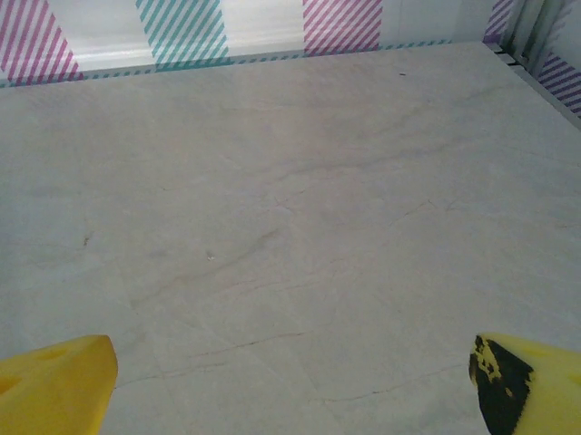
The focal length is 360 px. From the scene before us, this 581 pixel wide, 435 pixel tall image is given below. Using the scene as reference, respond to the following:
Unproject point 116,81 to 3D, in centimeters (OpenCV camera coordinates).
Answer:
(-18.4, -15.0, 38.4)

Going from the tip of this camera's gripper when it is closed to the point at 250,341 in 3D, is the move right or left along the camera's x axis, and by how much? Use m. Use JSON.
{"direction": "left", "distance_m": 0.020}

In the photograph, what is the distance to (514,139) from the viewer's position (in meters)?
0.273

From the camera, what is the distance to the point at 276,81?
36.0 cm

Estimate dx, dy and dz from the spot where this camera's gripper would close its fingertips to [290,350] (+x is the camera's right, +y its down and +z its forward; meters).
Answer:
(0.000, 0.029, 0.081)

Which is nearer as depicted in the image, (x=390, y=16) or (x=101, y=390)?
(x=101, y=390)

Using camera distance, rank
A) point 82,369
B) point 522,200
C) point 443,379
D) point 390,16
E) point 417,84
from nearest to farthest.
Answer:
1. point 82,369
2. point 443,379
3. point 522,200
4. point 417,84
5. point 390,16

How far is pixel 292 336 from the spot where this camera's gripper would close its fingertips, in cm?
8.9

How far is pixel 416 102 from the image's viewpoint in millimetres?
316

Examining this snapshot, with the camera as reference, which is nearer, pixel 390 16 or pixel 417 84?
pixel 417 84

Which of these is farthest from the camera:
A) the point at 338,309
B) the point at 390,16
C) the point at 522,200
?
the point at 390,16

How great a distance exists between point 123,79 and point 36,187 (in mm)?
173

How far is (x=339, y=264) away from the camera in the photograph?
206mm

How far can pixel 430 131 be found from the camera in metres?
0.286

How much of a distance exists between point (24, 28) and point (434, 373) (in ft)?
1.618

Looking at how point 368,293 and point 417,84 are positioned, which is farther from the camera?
point 417,84

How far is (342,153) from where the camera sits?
0.274 meters

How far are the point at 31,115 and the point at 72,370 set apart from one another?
14.29 inches

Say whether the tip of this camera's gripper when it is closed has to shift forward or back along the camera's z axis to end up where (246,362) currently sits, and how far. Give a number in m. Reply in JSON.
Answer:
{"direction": "forward", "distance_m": 0.079}

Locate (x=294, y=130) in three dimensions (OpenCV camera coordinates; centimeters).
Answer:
(0.7, -7.5, 29.9)

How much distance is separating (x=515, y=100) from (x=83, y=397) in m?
0.367

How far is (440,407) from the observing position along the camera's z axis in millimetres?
153

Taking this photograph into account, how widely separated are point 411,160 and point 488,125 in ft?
0.269

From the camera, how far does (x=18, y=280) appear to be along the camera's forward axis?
21.3 cm

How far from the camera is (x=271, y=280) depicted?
0.202 meters

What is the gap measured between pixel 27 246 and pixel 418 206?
0.844 ft

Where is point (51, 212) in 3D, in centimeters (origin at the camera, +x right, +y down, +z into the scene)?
(-16.7, -0.4, 25.1)
